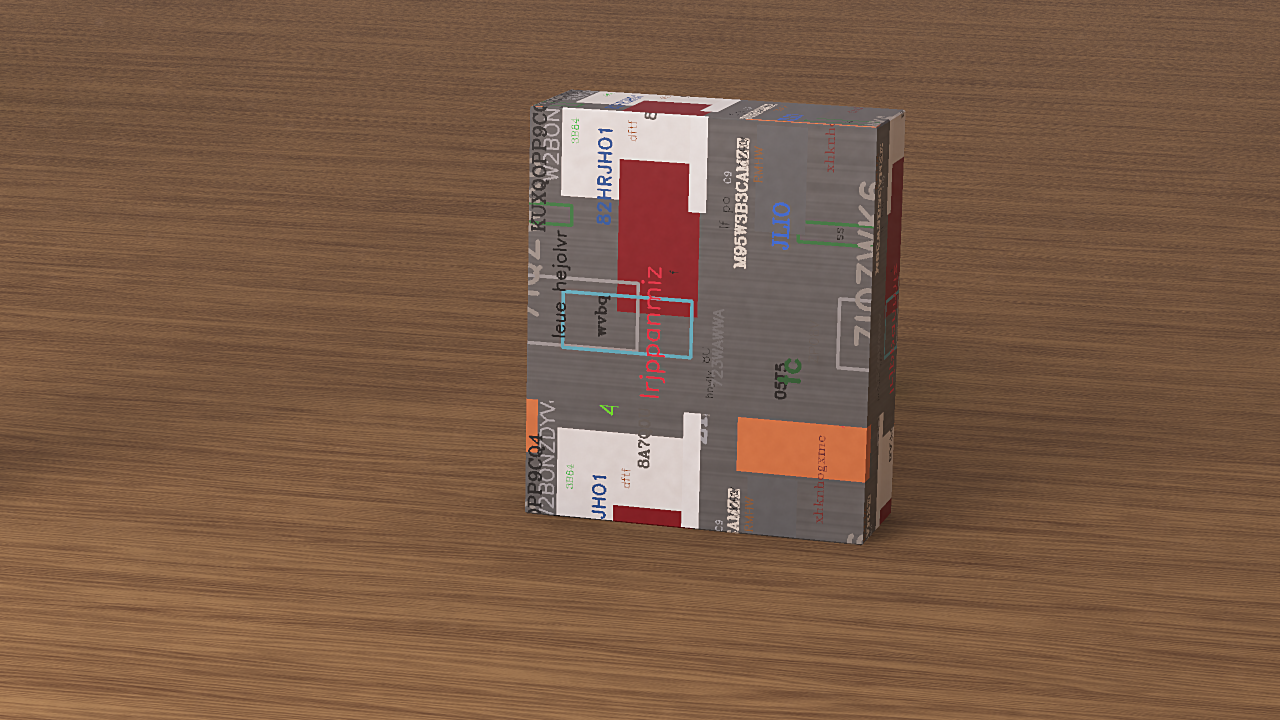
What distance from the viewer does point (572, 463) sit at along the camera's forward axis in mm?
1613

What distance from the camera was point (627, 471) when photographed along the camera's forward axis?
1606 mm

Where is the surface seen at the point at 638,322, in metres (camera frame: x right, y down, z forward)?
(-0.001, -0.017, 1.590)

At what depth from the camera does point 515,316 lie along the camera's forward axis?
207.5 cm

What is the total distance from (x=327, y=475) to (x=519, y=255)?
599 mm

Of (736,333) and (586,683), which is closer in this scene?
(586,683)

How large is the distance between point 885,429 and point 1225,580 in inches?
6.96

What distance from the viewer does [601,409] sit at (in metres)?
1.60

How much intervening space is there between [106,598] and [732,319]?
314mm

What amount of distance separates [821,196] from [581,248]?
0.12 m

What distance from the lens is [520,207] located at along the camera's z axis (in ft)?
8.04

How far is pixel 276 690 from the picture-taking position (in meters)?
1.35

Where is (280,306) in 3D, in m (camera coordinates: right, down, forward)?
(-0.219, -0.033, 2.091)

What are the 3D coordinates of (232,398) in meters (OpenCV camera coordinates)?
(-0.219, 0.021, 1.847)

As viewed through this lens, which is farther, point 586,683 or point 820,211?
point 820,211

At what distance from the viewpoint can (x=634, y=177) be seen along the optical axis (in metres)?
1.58

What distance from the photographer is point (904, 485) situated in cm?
169.2

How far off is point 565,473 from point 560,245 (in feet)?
0.36

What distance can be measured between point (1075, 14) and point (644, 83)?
773 millimetres

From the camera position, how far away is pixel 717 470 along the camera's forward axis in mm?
1593
